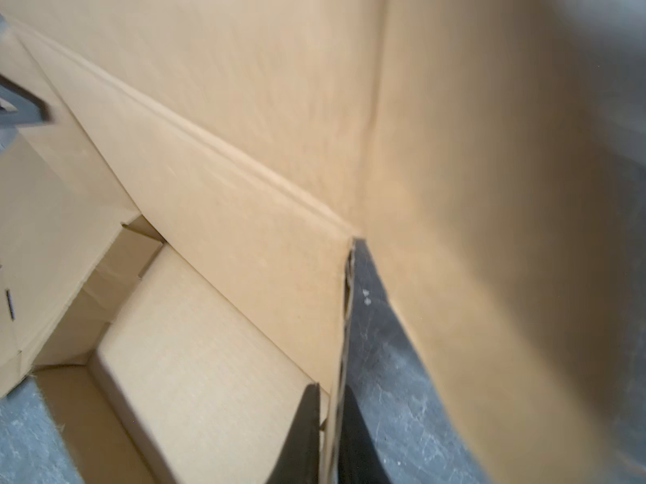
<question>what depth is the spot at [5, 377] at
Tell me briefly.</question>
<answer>14.1 inches from the camera.</answer>
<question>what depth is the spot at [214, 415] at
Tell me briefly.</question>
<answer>9.9 inches from the camera.</answer>
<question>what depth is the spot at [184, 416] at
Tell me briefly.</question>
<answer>10.3 inches from the camera.</answer>
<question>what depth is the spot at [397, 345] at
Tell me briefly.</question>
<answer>8.8 inches from the camera.</answer>
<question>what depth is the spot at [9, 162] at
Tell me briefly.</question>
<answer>20.2 inches from the camera.</answer>
